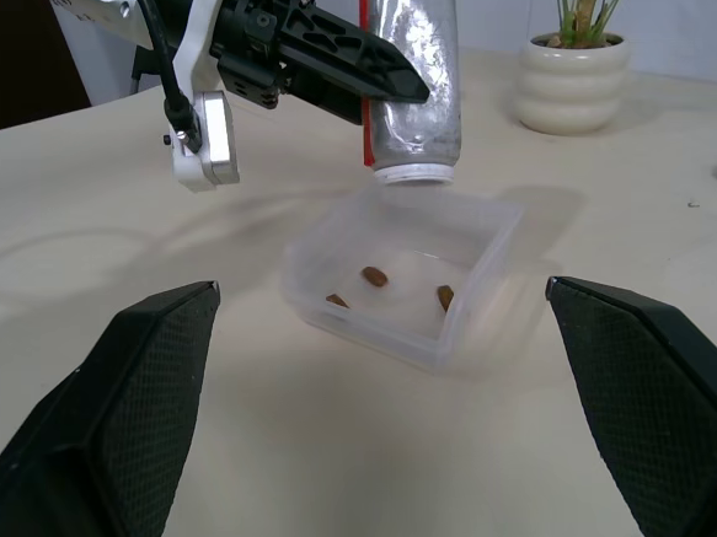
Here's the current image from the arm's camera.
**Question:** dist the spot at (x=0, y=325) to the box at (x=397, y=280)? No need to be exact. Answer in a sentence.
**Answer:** Between the spot at (x=0, y=325) and the box at (x=397, y=280), the distance is 24 centimetres.

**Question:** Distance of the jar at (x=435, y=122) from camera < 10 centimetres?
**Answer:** no

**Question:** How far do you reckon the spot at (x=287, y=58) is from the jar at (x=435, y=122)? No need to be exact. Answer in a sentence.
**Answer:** The estimated distance from the jar at (x=435, y=122) to the spot at (x=287, y=58) is 8 centimetres.

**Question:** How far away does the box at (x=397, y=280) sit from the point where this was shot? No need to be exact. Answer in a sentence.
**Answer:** Relative to the camera, the box at (x=397, y=280) sits at a depth of 29 centimetres.

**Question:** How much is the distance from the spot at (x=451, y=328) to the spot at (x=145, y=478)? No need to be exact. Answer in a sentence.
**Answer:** The straight-line distance between the spot at (x=451, y=328) and the spot at (x=145, y=478) is 19 centimetres.

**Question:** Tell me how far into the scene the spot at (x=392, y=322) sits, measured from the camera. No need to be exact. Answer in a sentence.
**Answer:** The photo places the spot at (x=392, y=322) at a depth of 26 centimetres.

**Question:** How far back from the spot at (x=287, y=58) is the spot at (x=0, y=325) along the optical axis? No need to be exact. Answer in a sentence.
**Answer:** The distance from the camera to the spot at (x=0, y=325) exceeds that to the spot at (x=287, y=58) by 6 centimetres.

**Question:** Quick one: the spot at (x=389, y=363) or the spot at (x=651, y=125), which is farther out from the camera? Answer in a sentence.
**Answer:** Of the pair the spot at (x=651, y=125) and the spot at (x=389, y=363), the one farther out is the spot at (x=651, y=125).

